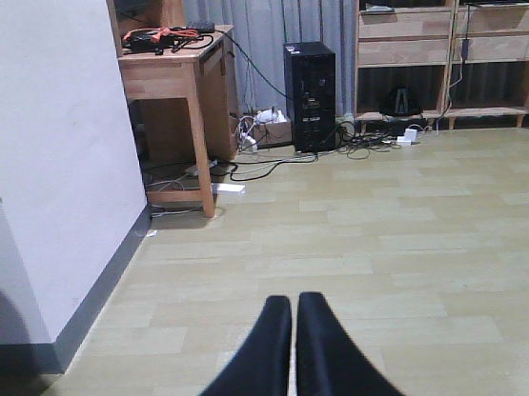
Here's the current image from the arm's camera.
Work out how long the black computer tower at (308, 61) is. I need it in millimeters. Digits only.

678

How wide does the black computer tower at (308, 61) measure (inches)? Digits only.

10.9

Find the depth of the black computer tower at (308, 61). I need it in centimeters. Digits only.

267.2

